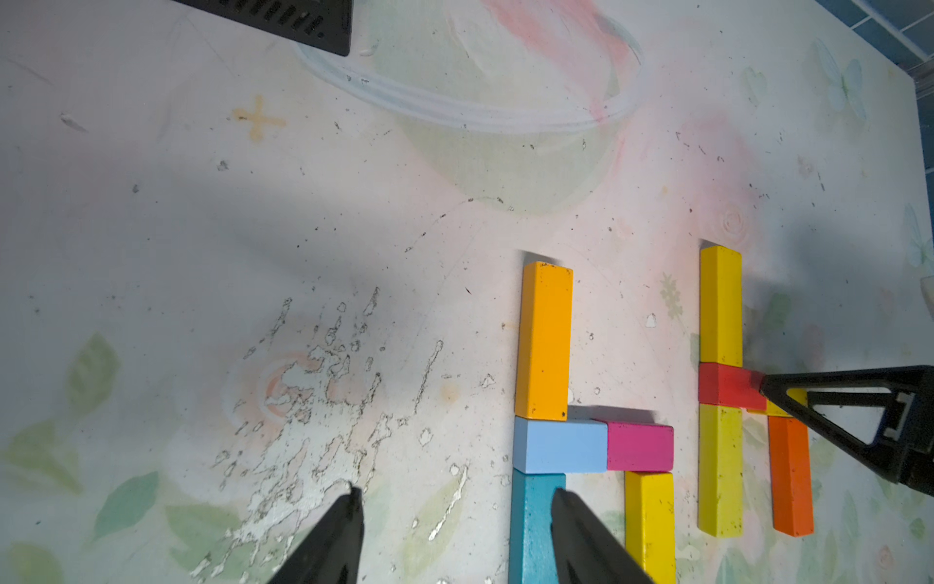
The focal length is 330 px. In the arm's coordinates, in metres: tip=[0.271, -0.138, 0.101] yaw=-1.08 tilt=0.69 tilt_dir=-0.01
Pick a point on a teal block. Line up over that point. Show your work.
Teal block: pixel (530, 526)
Where the gripper would land: (398, 424)
Error right in the image: about 0.075 m
Error up in the image: about -0.056 m
Image right, in the arm's axes = (cos(yaw), sin(yaw)) = (cos(-1.08), sin(-1.08)) = (0.471, -0.882)
Image up, in the arm's axes = (-sin(yaw), cos(yaw)) = (0.882, 0.471)
Move = error right * image right + error up * image up = 0.075 * (0.471, -0.882) + (-0.056) * (0.882, 0.471) = (-0.014, -0.093) m
Target = tip + move = (0.271, -0.138) + (-0.014, -0.093) = (0.257, -0.231) m
Length of the move = sqrt((-0.014)^2 + (-0.093)^2) = 0.094 m
Lined up before the move (within 0.02 m)? 0.094 >= 0.02, so no
